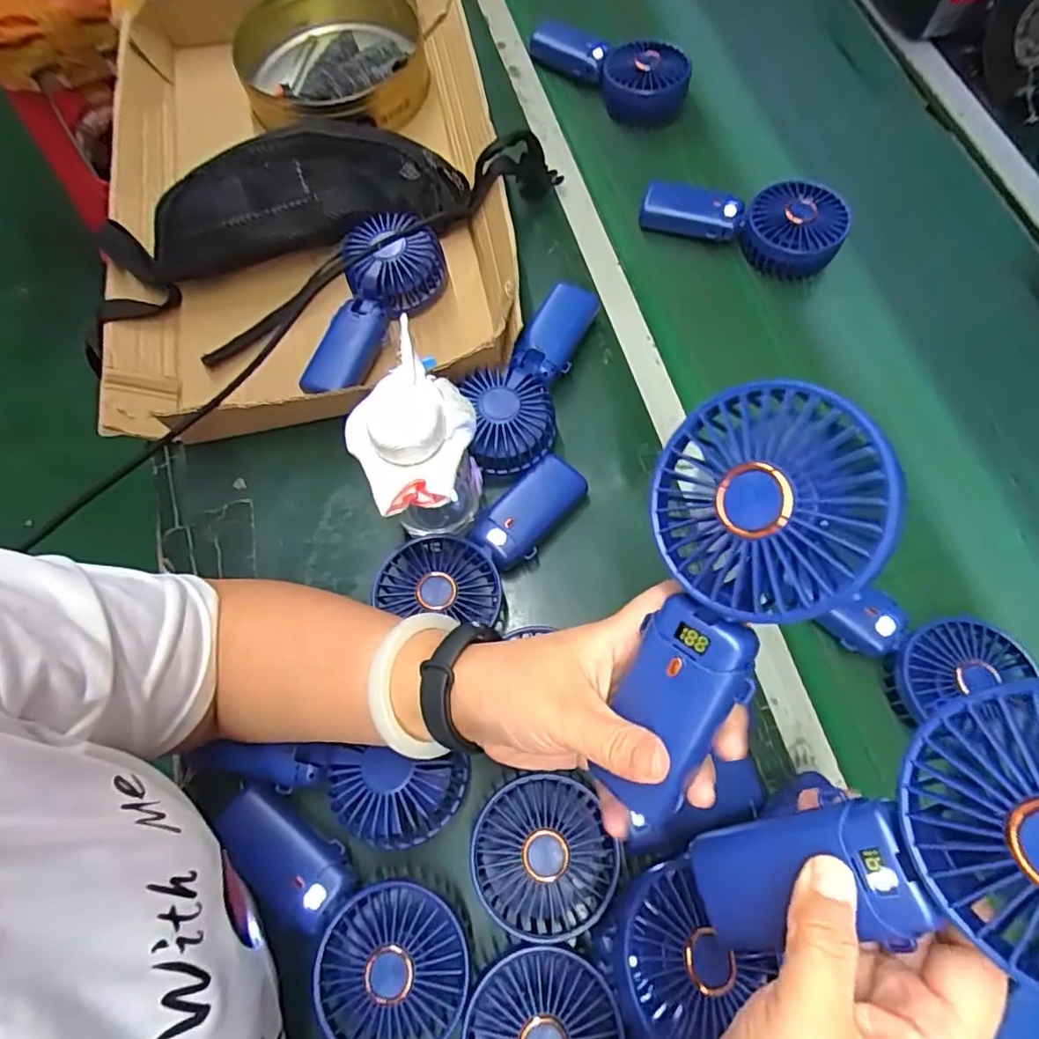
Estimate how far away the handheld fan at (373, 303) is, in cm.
51.9
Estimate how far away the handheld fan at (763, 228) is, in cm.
58.0
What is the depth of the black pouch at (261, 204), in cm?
53.9
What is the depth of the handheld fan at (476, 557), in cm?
45.1
